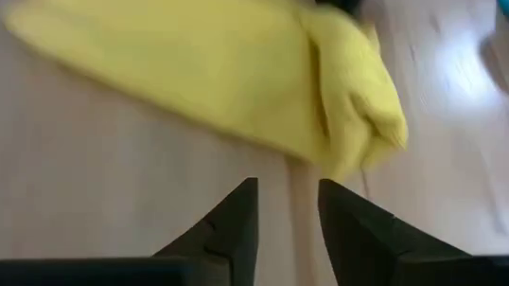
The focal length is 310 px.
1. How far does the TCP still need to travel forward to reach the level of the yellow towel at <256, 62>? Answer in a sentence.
The approach depth from the fingertips to the yellow towel at <256, 62> is about 3.4 inches.
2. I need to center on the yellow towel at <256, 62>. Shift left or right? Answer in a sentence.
Horizontally, the yellow towel at <256, 62> is offset from the gripper to the left.
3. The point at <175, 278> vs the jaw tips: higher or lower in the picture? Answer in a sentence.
In the picture, the point at <175, 278> appears lower than the jaw tips.
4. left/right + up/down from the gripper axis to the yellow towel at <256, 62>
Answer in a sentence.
The sideways and vertical offset from the gripper's axis to the yellow towel at <256, 62> is 0.7 inches to the left and 1.4 inches up.
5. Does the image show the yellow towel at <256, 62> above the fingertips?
Yes.
